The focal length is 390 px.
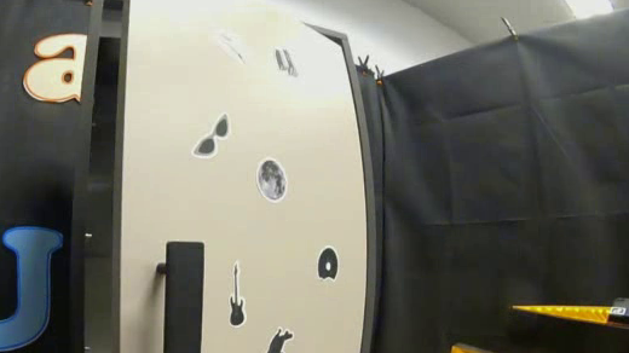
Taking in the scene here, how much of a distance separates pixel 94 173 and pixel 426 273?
47.80 inches

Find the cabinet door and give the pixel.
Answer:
[223, 259]

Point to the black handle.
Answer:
[182, 327]

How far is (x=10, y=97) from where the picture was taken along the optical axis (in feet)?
2.155

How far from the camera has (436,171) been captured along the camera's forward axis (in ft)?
4.678

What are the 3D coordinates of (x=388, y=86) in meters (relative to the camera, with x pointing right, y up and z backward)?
(0.355, 0.439, -1.671)

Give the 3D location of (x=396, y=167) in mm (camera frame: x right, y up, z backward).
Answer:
(335, 46, -1549)

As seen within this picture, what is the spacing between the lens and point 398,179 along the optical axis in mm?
1523

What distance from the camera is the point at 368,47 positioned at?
176.9cm

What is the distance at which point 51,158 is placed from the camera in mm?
695

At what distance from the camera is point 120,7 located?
1.473ft

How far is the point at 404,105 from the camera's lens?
1.597 meters

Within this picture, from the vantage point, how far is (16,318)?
0.562 m

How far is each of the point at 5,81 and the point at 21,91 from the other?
5.0cm
